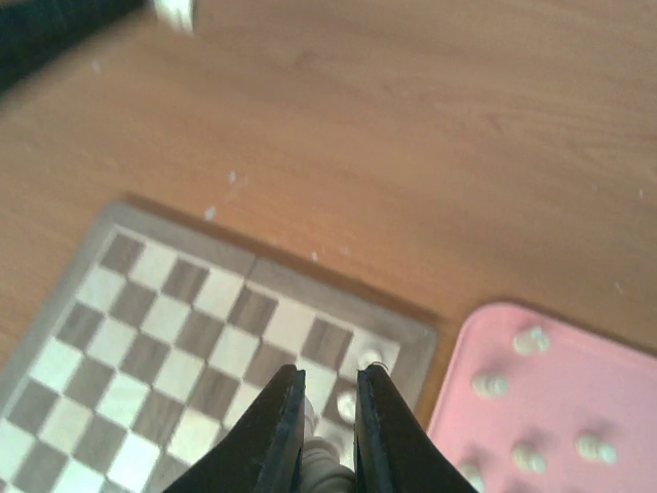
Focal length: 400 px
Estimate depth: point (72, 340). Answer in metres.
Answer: 0.299 m
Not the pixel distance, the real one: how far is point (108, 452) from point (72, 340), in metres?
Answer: 0.086 m
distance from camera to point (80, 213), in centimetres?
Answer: 35.6 cm
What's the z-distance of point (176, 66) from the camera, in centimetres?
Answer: 40.4 cm
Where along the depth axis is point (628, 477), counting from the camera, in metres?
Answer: 0.262 m
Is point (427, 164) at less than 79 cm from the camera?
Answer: yes
